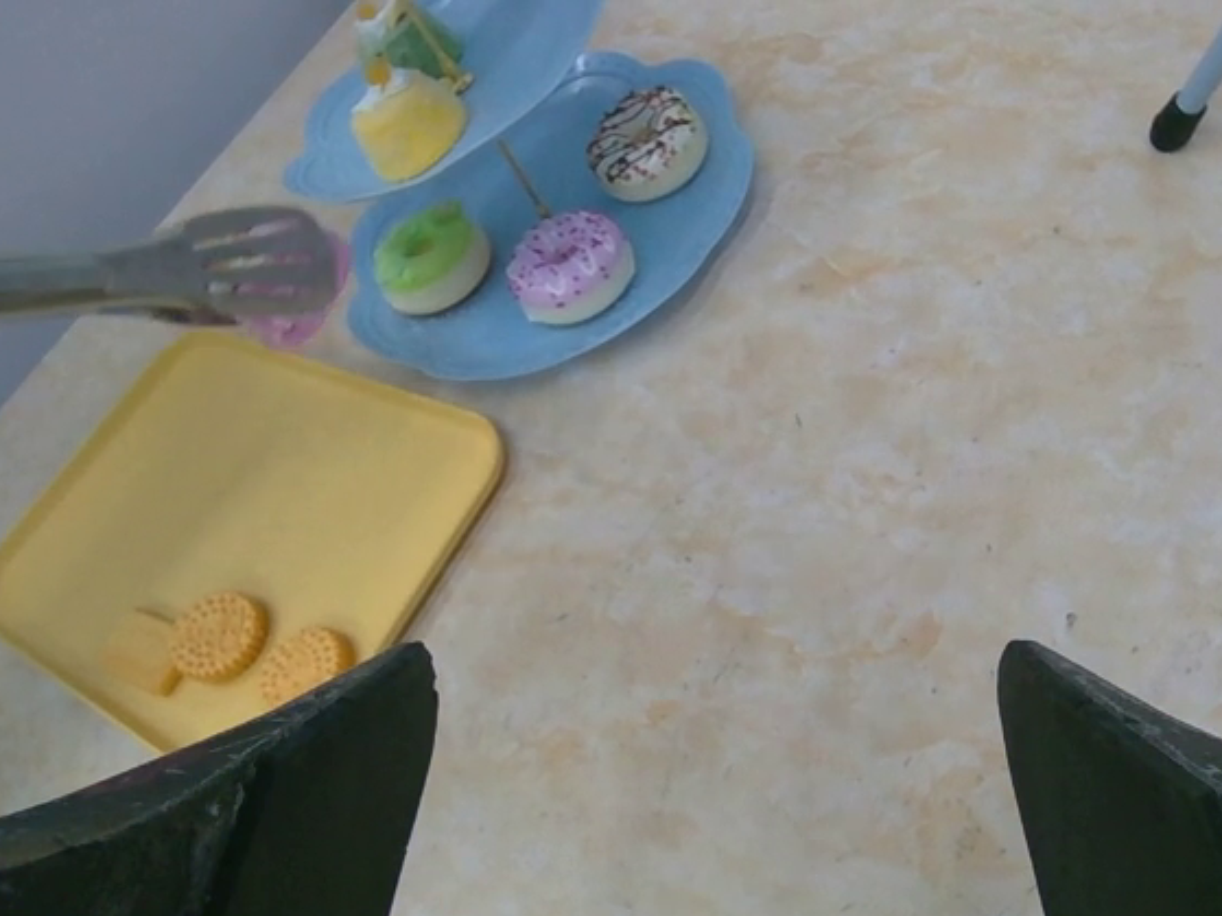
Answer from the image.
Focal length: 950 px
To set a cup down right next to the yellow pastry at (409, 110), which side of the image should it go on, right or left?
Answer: Left
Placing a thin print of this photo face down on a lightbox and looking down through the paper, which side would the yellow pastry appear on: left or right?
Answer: Right
